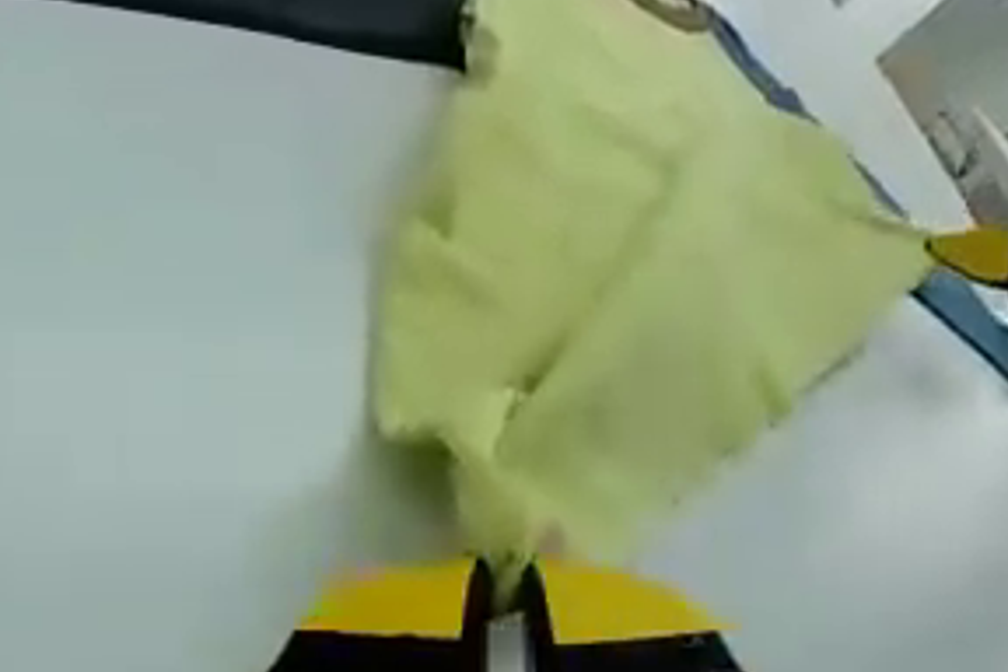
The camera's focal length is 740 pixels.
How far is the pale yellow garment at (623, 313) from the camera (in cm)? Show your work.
True size ~ 14.8 cm
Edge pixels: (443, 124), (747, 443)
Size in pixels = sqrt((747 - 443)**2 + (443 - 124)**2) = 441 px
Depth = focal length * true size / size in pixels = 740 * 14.8 / 441 = 24.8 cm
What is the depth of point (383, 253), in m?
0.194
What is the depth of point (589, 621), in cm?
8.5
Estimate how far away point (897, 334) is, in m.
0.387
